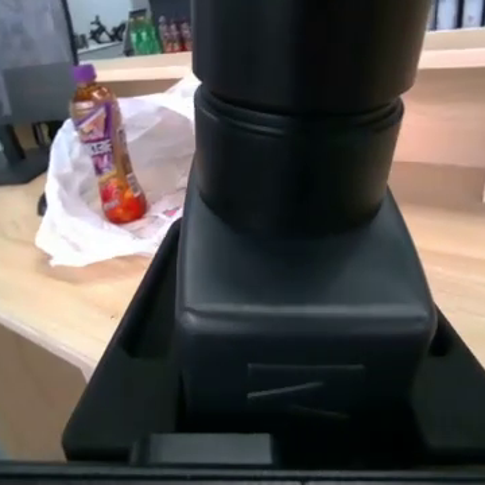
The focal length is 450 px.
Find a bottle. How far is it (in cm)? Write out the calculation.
Position in the image: (96, 113)
Endpoints: (81, 64), (126, 221)
Apparent size = √((126 - 81)² + (221 - 64)²) = 163 px
True size ≈ 22.6 cm
Distance = focal length · true size / apparent size = 450 · 22.6 / 163 = 62.4 cm
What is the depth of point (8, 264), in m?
0.652
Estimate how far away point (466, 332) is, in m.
0.390
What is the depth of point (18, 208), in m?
0.839
